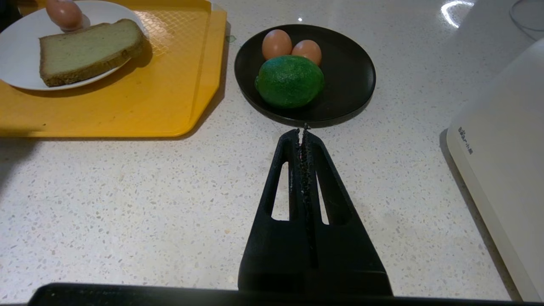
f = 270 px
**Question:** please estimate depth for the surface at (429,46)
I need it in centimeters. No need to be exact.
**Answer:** 46

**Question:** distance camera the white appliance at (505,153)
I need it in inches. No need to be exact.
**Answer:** 10

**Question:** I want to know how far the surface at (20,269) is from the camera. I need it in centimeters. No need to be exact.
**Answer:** 25

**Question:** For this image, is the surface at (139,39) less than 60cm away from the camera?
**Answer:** yes

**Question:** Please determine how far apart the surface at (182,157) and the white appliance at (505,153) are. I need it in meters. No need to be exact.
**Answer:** 0.34

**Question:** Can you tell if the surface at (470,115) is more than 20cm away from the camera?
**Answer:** yes

